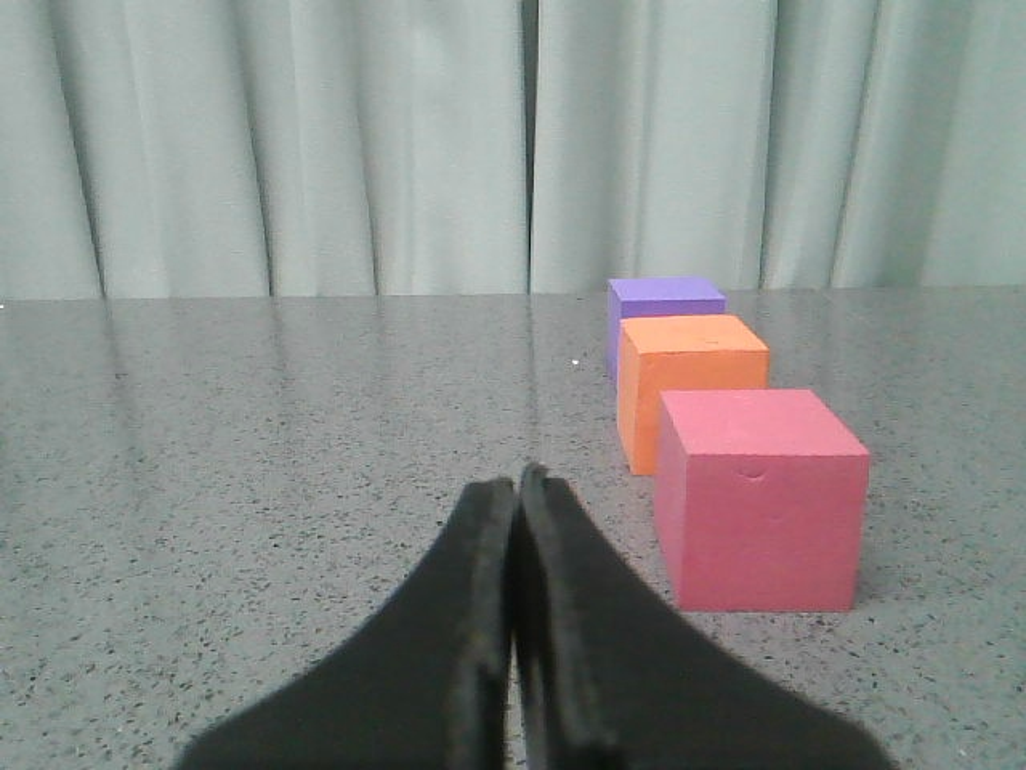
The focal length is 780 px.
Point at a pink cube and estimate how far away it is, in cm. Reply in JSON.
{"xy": [760, 472], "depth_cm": 26.0}
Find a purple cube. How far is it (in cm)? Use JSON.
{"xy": [685, 295], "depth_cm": 46.5}
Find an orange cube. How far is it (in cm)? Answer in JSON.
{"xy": [670, 352], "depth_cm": 35.8}
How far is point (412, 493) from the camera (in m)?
0.36
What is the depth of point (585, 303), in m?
0.70
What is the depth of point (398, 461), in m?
0.40
